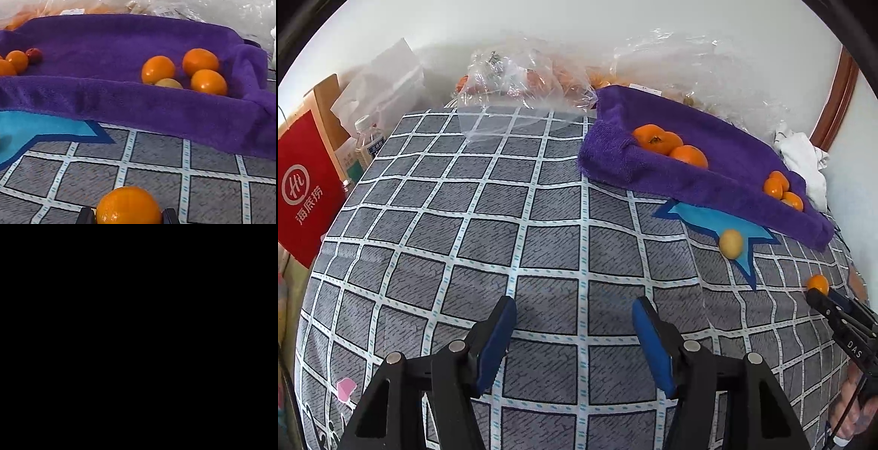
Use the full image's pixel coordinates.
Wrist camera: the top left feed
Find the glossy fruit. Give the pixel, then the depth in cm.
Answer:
(129,218), 9.9 cm

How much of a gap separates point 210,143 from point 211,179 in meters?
0.034

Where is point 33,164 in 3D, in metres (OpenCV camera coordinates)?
(-0.079, 0.037, 0.158)

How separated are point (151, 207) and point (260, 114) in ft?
0.355

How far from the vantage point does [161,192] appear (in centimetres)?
14.0

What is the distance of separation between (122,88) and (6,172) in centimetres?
10.9

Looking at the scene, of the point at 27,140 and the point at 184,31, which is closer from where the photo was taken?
the point at 27,140

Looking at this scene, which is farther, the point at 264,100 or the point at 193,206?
the point at 264,100

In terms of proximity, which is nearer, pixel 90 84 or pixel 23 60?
pixel 90 84

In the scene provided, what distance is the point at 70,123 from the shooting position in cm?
19.4

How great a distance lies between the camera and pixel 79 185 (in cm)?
14.3

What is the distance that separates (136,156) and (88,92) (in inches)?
2.52

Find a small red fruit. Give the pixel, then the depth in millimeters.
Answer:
(34, 55), 274 millimeters

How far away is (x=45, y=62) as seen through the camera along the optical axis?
281 mm

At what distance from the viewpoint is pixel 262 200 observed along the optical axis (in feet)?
0.432

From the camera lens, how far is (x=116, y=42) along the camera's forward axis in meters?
0.326

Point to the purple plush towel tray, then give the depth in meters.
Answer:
(123, 110), 0.182 meters

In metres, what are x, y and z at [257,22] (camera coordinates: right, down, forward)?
(0.221, -0.178, 0.370)

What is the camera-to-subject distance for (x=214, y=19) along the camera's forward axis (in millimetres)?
384

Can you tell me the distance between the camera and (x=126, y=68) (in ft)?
0.861
